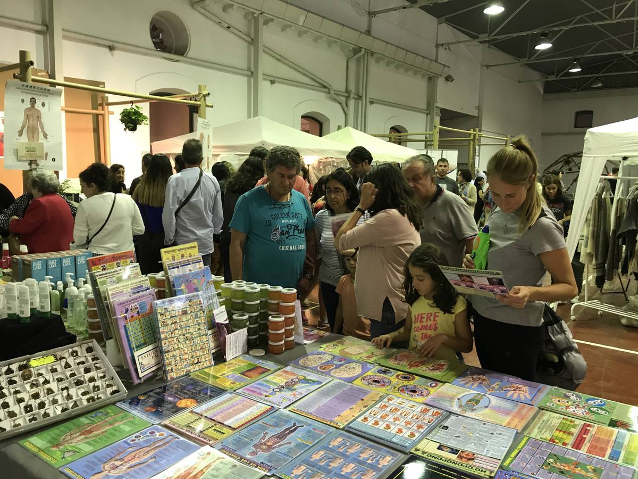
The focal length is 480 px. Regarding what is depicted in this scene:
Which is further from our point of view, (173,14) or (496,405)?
(173,14)

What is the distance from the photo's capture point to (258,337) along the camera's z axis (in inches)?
80.1

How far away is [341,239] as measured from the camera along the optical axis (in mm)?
2391

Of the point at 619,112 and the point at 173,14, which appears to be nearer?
the point at 173,14

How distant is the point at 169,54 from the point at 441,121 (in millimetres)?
11730

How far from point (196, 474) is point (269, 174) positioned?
1701 millimetres

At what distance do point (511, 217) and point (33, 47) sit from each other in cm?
658

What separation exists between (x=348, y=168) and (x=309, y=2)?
625cm

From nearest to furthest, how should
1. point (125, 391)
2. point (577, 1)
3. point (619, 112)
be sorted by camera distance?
point (125, 391), point (577, 1), point (619, 112)

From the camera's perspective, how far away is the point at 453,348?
203 cm

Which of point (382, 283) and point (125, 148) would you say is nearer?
point (382, 283)

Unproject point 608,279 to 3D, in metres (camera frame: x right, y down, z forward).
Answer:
(3.09, 0.43, 5.17)

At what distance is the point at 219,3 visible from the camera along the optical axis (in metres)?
8.23

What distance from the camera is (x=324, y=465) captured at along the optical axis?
1225mm

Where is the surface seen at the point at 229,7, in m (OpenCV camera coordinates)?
(-1.55, -4.02, 8.41)

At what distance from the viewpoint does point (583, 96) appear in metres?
20.4

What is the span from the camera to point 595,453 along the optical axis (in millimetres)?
1296

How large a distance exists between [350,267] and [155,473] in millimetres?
2151

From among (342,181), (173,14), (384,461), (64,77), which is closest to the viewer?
(384,461)

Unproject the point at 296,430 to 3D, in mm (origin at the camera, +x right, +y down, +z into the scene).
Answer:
(-65, 545, 1388)

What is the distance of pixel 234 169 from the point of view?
5500 millimetres

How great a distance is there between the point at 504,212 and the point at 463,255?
3.50 ft

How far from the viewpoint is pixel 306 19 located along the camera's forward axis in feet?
30.4
